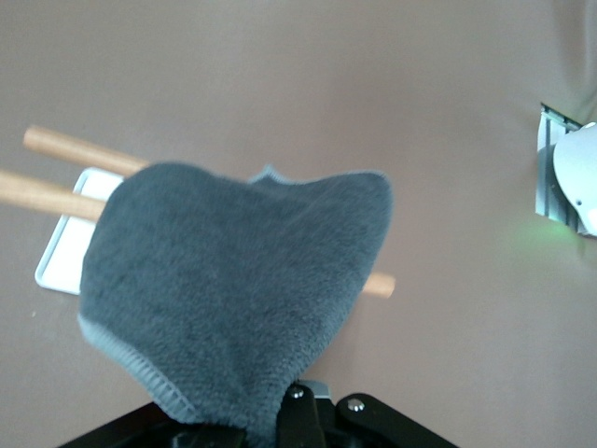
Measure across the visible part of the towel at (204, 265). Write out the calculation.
Physical size ≈ 12.2 cm
Edge pixels: (99, 220), (343, 325)
Size in pixels = √((343 - 99)² + (325 - 220)²) = 266 px
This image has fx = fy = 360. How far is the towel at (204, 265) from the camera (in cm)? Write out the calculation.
Distance from the camera = focal length × physical size / size in pixels = 360 × 12.2 / 266 = 16.5 cm
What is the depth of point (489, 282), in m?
0.433
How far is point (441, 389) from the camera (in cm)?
37.5
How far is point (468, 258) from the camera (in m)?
0.432
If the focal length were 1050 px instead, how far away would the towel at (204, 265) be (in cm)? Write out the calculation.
Distance from the camera = focal length × physical size / size in pixels = 1050 × 12.2 / 266 = 48.2 cm
